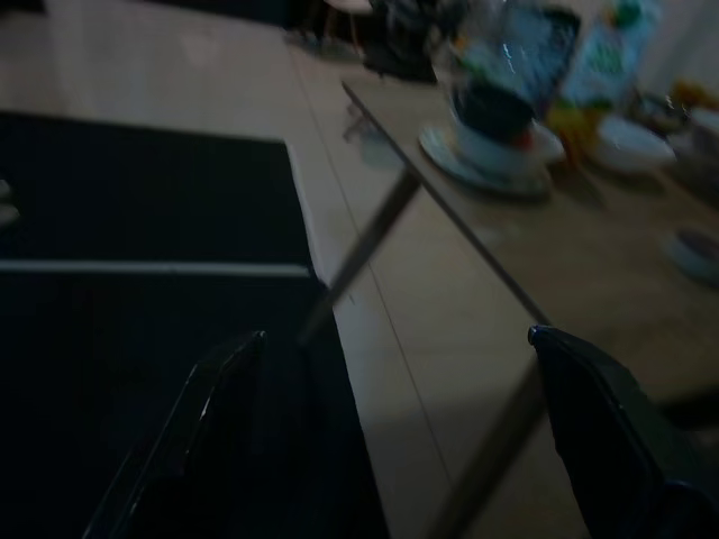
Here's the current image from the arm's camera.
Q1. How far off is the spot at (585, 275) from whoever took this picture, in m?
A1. About 0.50 m.

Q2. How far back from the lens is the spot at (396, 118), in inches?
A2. About 29 in.

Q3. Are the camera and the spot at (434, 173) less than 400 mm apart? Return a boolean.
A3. False

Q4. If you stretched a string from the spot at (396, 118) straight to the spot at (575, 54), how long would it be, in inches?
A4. About 11 in.

